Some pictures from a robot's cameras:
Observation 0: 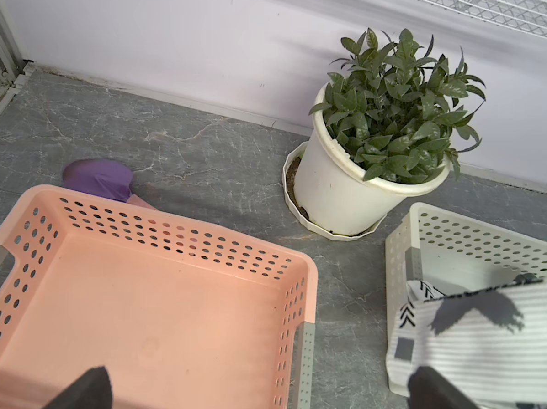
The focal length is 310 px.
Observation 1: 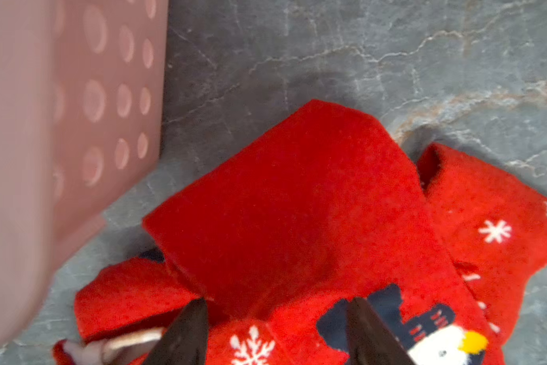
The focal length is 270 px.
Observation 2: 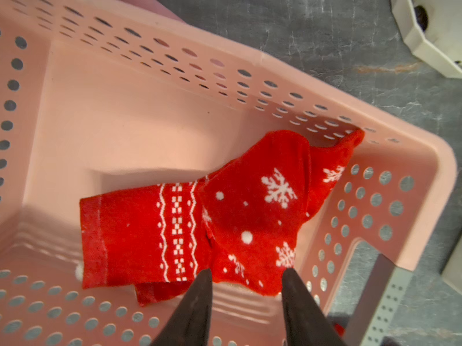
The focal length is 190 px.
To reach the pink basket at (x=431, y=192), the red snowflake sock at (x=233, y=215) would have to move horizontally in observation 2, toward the right.
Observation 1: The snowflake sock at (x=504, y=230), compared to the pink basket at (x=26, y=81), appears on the right side in the image.
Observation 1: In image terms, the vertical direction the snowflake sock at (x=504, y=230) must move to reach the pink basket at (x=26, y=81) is up.
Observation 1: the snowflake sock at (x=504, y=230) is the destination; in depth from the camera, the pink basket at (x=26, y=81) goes farther
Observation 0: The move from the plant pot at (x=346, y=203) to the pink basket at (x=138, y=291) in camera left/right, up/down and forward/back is 24.1 cm to the left, 9.4 cm down and 1.8 cm back.
